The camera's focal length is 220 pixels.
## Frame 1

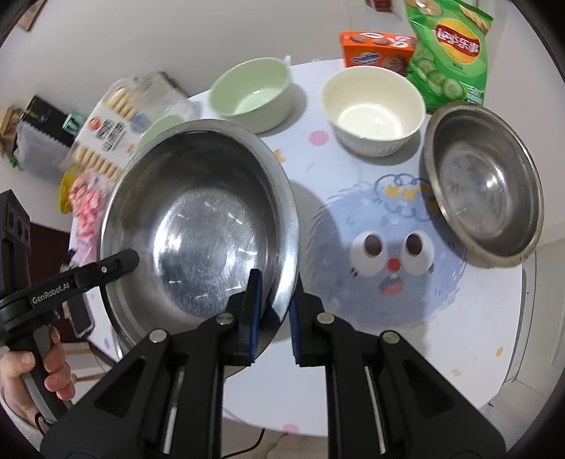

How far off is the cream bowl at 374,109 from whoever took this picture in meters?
0.234
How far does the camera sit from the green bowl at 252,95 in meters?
0.303
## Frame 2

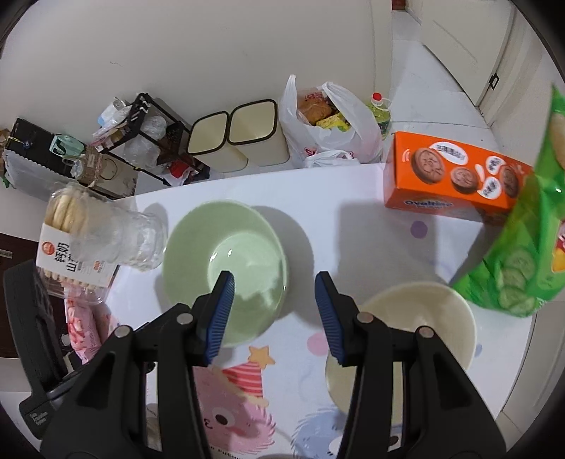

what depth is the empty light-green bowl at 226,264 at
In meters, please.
0.220
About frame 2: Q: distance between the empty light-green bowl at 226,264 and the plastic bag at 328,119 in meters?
0.712
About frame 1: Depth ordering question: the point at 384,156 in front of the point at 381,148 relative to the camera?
No.
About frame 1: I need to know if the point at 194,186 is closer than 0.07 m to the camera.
No.
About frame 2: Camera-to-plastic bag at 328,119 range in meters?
0.731
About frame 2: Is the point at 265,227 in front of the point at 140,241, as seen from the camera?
Yes.
